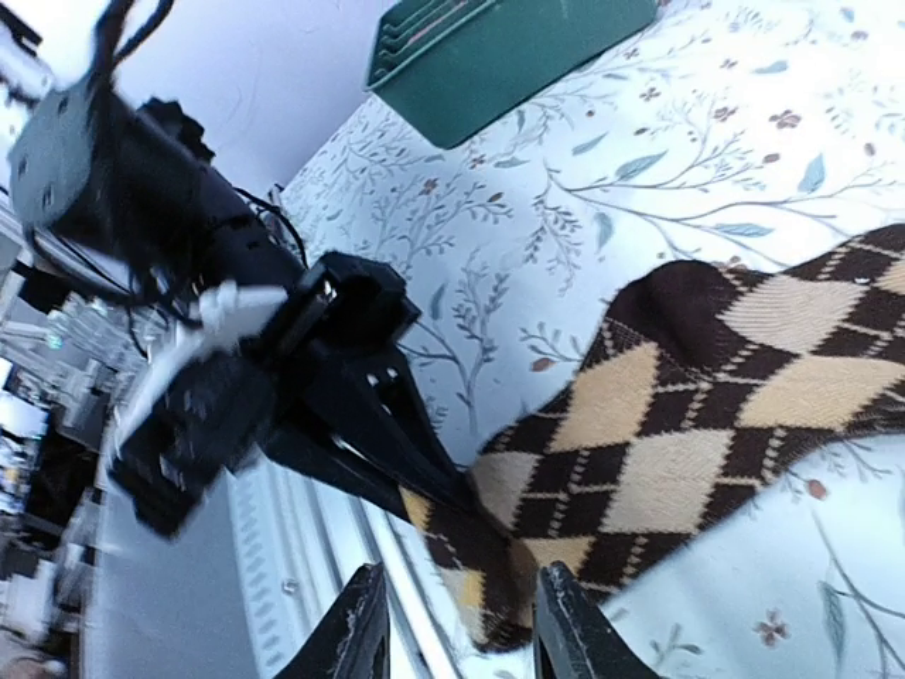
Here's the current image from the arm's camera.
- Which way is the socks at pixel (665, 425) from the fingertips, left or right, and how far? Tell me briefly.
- 2.7 inches to the right, roughly.
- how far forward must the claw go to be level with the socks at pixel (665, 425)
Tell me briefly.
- Roughly 2.3 inches ahead of the tips.
